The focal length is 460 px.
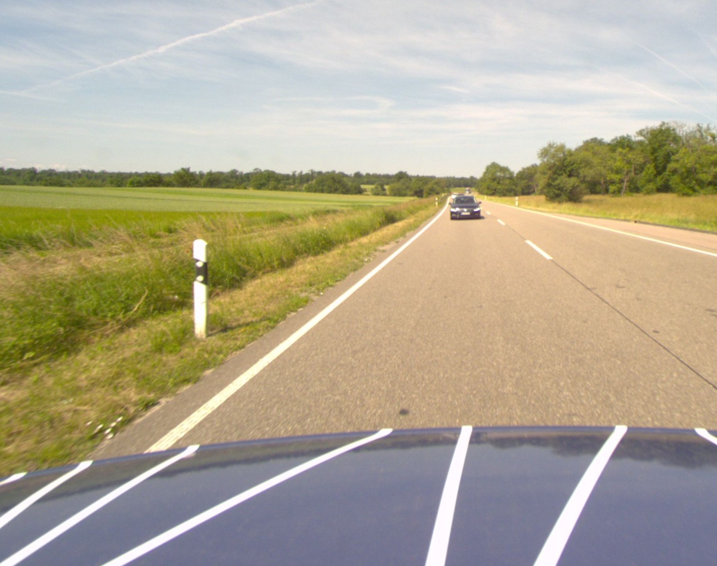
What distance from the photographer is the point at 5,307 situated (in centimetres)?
594

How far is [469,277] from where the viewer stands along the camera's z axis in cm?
885

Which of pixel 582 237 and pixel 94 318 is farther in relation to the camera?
pixel 582 237

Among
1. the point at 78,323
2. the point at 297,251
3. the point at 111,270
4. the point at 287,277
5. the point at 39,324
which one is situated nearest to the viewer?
the point at 39,324

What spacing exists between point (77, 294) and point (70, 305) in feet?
0.81

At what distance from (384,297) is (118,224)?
15903mm

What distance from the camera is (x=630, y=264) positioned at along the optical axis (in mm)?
9035

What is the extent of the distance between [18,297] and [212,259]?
2.93 meters

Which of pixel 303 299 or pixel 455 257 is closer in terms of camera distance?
pixel 303 299

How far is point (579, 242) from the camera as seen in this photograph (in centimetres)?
1315

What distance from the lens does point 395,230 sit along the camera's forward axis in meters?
21.8

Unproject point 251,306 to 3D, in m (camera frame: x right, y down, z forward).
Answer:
(-1.56, 0.31, 8.00)

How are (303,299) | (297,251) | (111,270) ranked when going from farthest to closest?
(297,251) > (303,299) > (111,270)

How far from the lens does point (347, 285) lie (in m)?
9.11

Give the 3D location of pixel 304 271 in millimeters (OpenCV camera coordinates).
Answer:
(-1109, -310, 11355)

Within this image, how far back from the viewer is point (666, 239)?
13125mm

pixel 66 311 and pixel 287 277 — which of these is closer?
pixel 66 311

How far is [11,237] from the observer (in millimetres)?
15201

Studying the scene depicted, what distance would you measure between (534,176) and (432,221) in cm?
3412

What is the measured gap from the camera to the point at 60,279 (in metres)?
6.97

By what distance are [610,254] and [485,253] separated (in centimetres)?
325

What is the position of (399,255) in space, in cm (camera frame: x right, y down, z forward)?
(121, -74, 1286)

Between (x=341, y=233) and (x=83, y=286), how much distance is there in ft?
32.0
